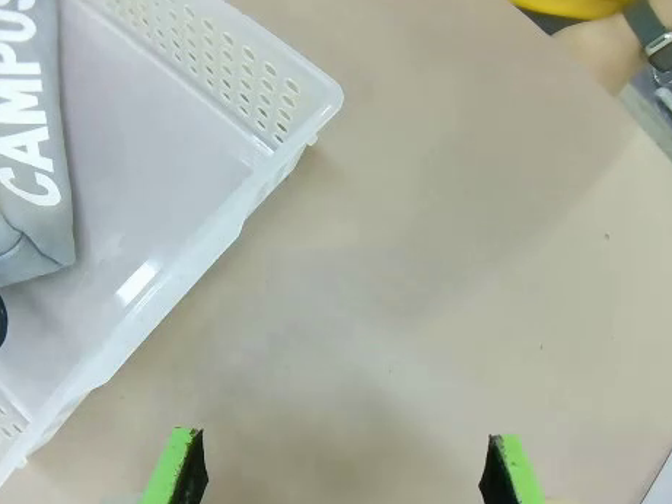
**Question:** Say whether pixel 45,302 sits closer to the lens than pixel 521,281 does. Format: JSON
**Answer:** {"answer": true}

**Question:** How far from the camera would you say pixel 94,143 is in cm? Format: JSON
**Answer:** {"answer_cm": 25}

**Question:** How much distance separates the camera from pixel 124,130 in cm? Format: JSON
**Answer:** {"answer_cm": 26}

